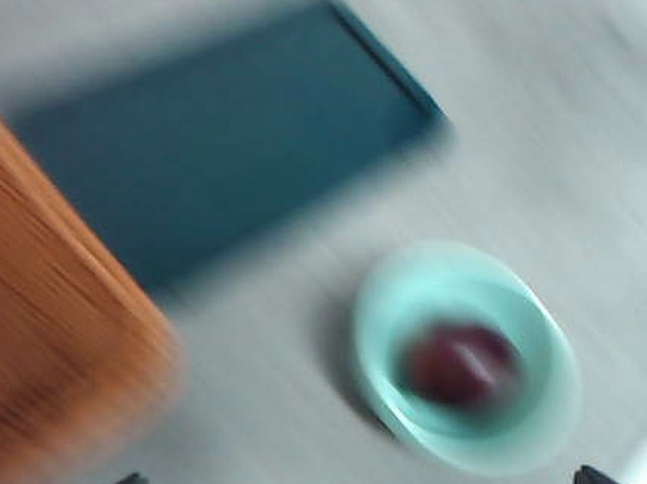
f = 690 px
- Which would be less likely to stick out past the edges of a small coaster if placed on it, the teal bowl at pixel <433, 282> or the plum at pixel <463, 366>?
- The plum.
- Suppose the teal bowl at pixel <433, 282> gets the label 'smaller item' and the plum gets 'larger item'. Is that labeling mistaken?
- Yes.
- Is a leftward sweep from the image centre the one that risks meeting the plum?
- No.
- Nudging the plum so it sits further from the image's vertical centre line means moving it which way, right or left?
- Right.
